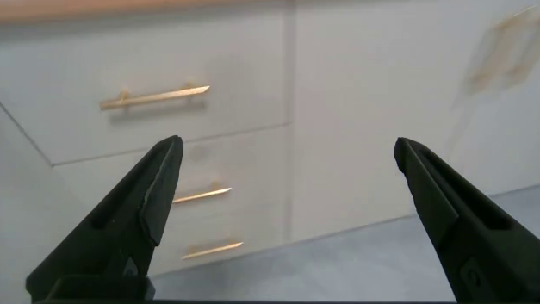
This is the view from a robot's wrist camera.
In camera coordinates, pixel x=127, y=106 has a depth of 41.9 centimeters.
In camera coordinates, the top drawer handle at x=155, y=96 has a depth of 41.5 centimeters.
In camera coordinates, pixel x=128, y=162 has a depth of 48.7 centimeters.
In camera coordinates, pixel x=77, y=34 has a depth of 33.9 centimeters.
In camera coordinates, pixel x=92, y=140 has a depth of 44.2 centimeters.
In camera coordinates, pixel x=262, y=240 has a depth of 78.0 centimeters.
